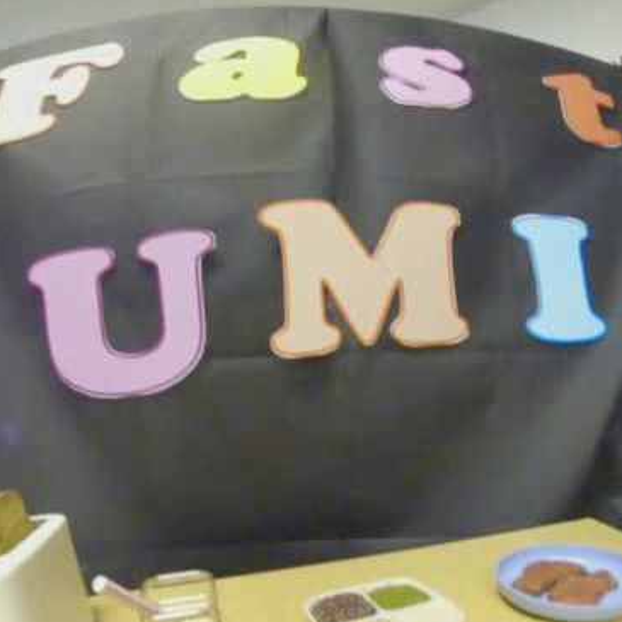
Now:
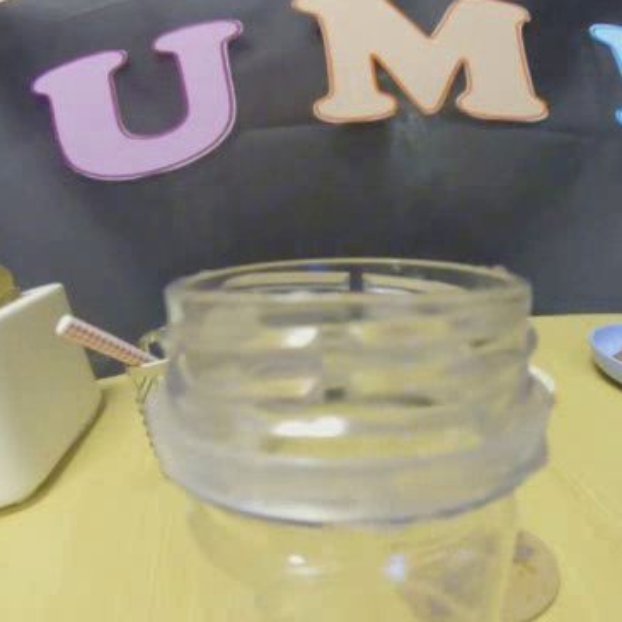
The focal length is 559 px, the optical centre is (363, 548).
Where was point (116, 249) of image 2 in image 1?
[98, 467]
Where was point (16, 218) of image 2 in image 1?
[9, 421]
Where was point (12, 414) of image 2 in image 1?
out of view
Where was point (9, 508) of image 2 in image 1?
out of view
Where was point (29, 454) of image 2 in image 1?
out of view
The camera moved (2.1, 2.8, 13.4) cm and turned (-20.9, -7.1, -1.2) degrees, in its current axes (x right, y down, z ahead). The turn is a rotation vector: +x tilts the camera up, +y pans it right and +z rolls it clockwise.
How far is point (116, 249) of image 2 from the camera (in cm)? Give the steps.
Same point in image 1: (98, 467)
Lens distortion: too large to triangulate
Estimated depth ~ 58.4 cm
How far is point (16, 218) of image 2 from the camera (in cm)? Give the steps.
Same point in image 1: (9, 421)
Lens distortion: too large to triangulate
Estimated depth ~ 51.2 cm
